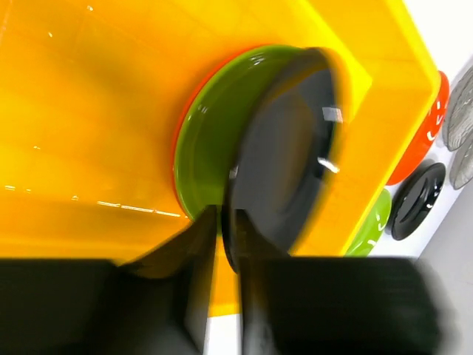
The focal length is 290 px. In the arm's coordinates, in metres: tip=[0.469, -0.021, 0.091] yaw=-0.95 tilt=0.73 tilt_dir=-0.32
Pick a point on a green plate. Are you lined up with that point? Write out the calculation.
Green plate: at (212, 129)
Going straight down, the gripper lands at: (182, 178)
Offset right in the picture ≈ 0.022 m
Offset up in the picture ≈ 0.027 m
Picture right, in the arm's axes = (cos(yaw), sin(yaw)) = (cos(-0.95), sin(-0.95)) = (0.582, -0.813)
Picture up, in the arm's axes = (-sin(yaw), cos(yaw)) = (0.813, 0.582)
Move = offset right × picture right + offset up × picture up = 0.022 × (0.582, -0.813) + 0.027 × (0.813, 0.582) = (0.035, -0.002) m
Goal = tip + move = (0.469, -0.021) + (0.035, -0.002) = (0.504, -0.023) m
Distance to move = √(0.035² + (-0.002)²) = 0.035 m
Lined up (within 0.02 m)? 0.035 ≥ 0.02, so no
